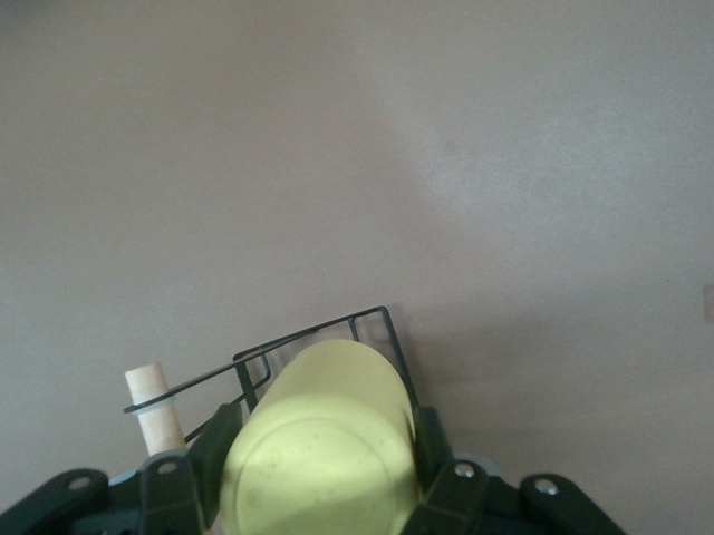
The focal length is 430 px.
Operator: Next, the distance between point column 212, row 101 and the yellow cup at column 317, row 445. No need to be exact. If it isn't there, say 'None'.
Robot: 32cm
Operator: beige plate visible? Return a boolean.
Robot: false
Operator: If I'm looking through this camera, how far away is point column 454, row 55? No need to be exact.
Robot: 30cm
